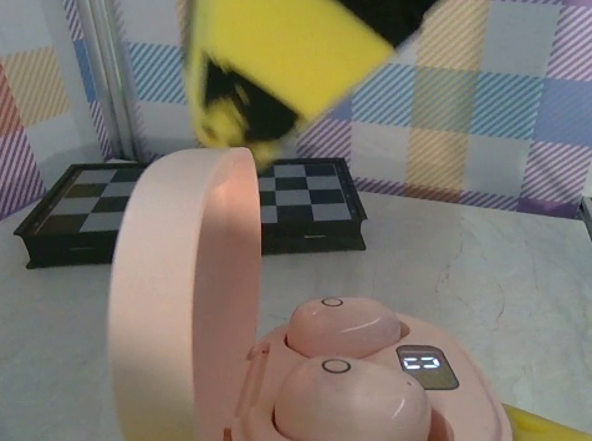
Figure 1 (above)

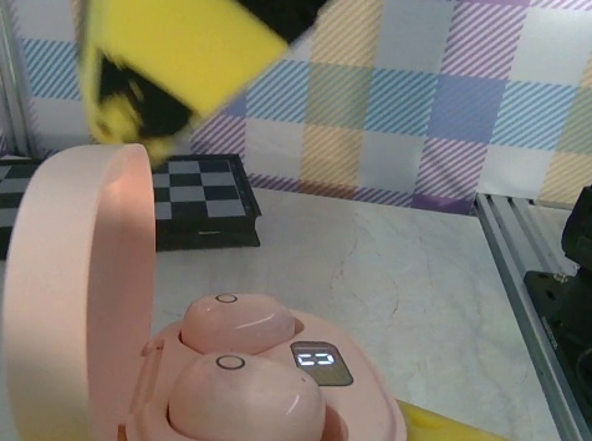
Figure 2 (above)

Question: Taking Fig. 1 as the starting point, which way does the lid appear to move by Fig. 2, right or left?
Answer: Left

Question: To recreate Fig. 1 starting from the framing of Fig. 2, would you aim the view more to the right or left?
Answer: Left

